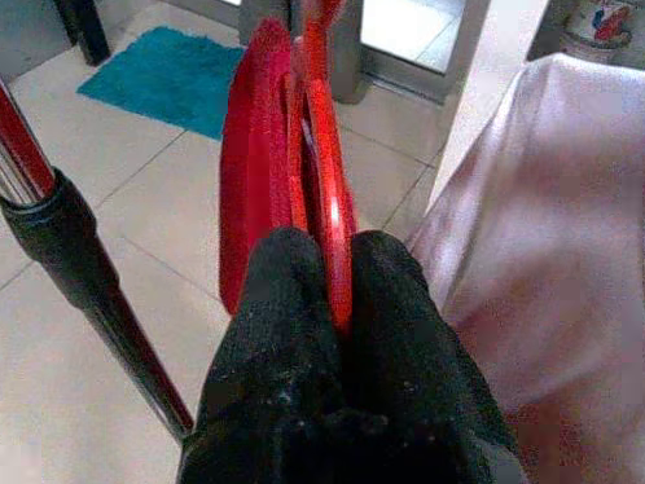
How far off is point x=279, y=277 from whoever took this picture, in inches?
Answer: 2.8 in
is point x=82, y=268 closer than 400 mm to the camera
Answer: yep
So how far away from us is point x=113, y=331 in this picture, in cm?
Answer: 26.8 cm
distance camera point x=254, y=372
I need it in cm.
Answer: 6.2 cm
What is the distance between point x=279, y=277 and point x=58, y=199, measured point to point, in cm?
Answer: 15.4 cm
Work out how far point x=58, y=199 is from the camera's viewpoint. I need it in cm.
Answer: 19.2 cm
